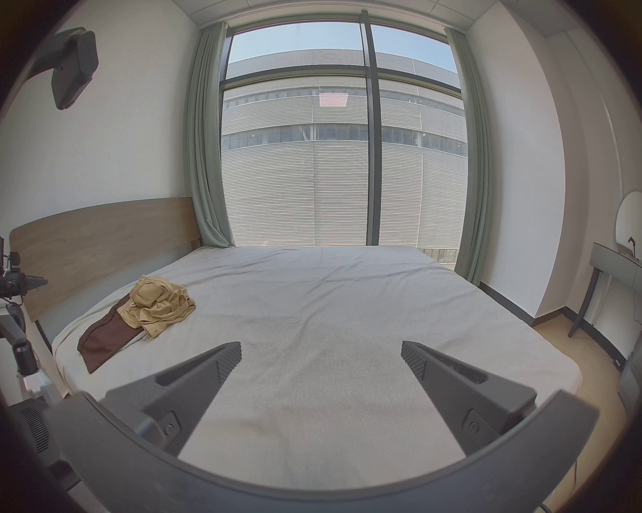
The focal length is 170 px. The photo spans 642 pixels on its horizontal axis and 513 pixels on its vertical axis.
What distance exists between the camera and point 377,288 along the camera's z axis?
0.729 meters

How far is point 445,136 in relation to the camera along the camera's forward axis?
3.901 ft

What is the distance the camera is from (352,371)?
0.350 metres

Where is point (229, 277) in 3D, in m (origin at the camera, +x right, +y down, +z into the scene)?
(-0.475, 0.111, 0.838)

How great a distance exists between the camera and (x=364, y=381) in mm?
321

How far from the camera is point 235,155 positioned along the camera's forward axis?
134.6cm

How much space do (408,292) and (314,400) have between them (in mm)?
576

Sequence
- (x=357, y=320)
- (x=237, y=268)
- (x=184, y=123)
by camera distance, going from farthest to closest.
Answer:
(x=184, y=123), (x=237, y=268), (x=357, y=320)

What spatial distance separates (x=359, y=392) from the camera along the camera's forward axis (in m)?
0.295

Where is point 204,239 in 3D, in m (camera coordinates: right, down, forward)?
(-1.049, -0.151, 1.390)

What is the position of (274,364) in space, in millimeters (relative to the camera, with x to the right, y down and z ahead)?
(-113, 262, 372)

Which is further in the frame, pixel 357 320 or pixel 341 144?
pixel 341 144

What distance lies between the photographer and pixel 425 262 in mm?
1034

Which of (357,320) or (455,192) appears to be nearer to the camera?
(357,320)

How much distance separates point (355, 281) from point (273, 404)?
617 mm

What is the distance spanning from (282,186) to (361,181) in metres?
0.700

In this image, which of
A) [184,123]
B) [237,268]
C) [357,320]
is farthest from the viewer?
[184,123]

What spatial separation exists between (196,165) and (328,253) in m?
1.351

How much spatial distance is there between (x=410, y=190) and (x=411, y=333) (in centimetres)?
131.6

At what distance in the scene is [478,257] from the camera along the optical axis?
1.281 meters

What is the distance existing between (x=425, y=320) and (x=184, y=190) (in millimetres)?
1930

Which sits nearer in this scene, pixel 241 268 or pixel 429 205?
pixel 241 268

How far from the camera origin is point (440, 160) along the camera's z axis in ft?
4.124
